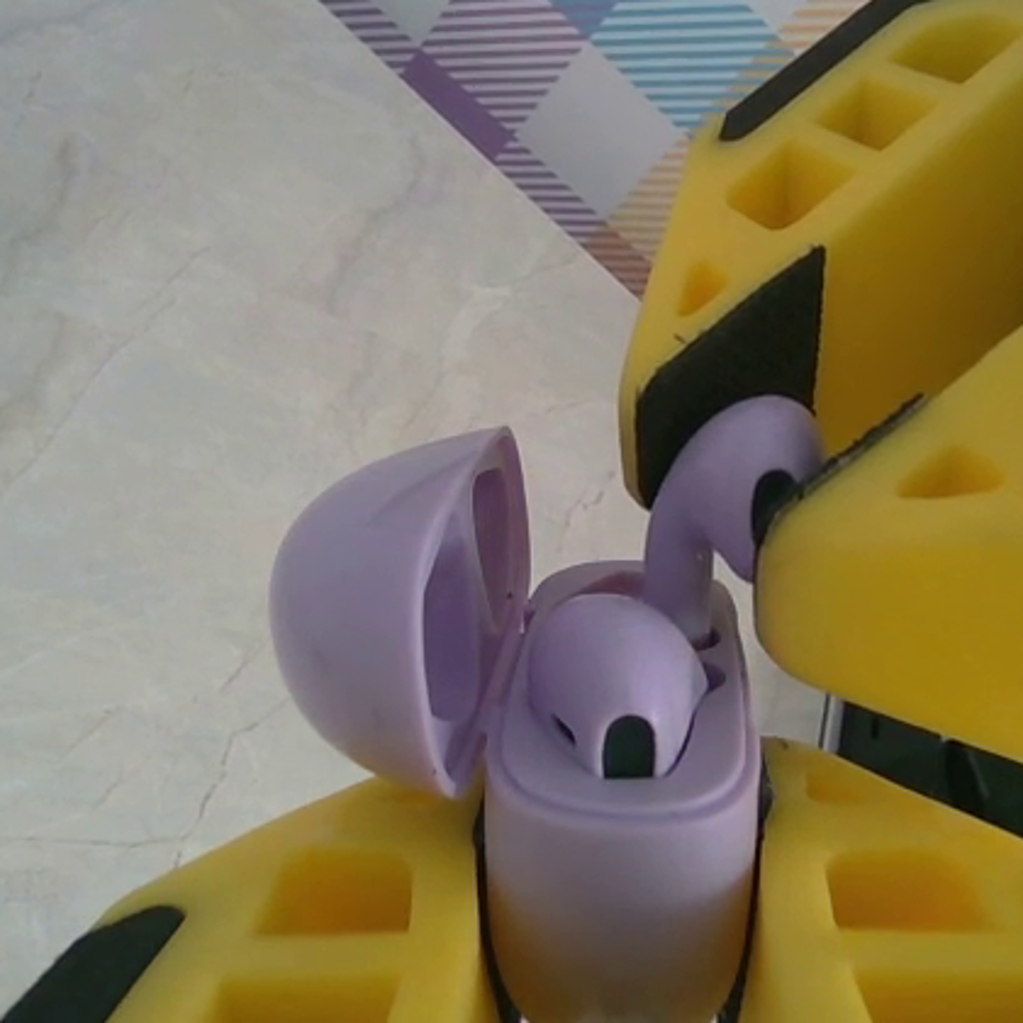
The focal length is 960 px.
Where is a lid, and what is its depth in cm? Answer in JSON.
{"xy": [403, 571], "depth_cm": 6.5}
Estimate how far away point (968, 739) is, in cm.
7.3
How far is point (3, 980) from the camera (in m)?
0.245
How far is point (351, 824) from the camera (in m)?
0.071
